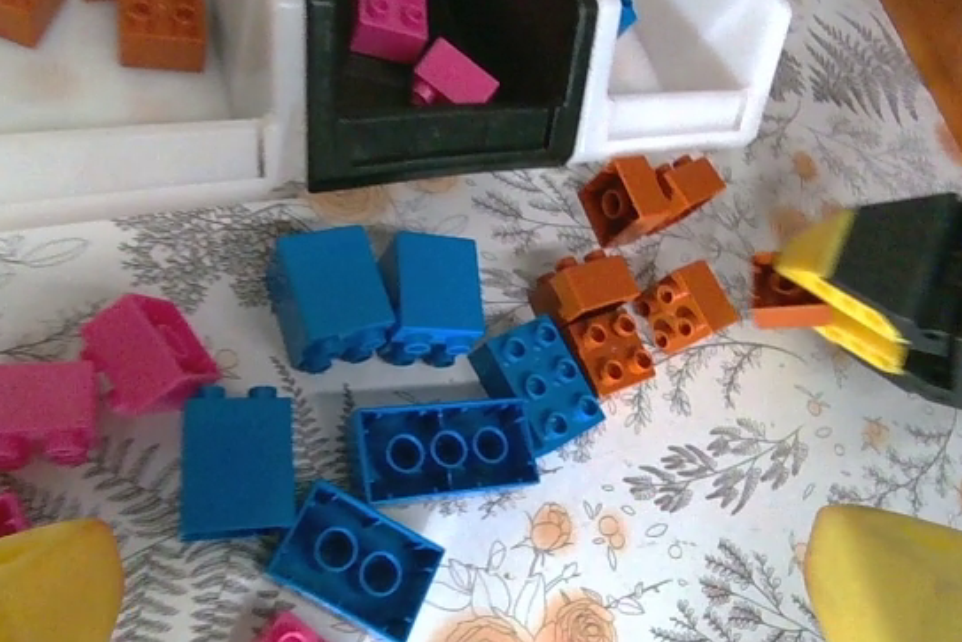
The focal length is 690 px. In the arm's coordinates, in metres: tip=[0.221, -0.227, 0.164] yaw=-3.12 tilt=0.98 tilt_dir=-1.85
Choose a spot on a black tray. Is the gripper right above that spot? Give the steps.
Black tray: pixel (443, 144)
Going straight down, the gripper lands at: (274, 601)
Gap right in the image ≈ 0.044 m
Gap up in the image ≈ 0.163 m
Image right, in the arm's axes = (cos(yaw), sin(yaw)) = (cos(-3.12), sin(-3.12)) = (-1.000, -0.022)
Image up, in the arm's axes = (-sin(yaw), cos(yaw)) = (0.022, -1.000)
Move = gap right · image right + gap up · image up = 0.044 · (-1.000, -0.022) + 0.163 · (0.022, -1.000) = (-0.040, -0.164) m
New position = tip + move = (0.221, -0.227) + (-0.040, -0.164) = (0.181, -0.391) m
Length of the move = √((-0.040)² + (-0.164)²) = 0.169 m
Lined up (within 0.02 m)? 0.169 ≥ 0.02, so no
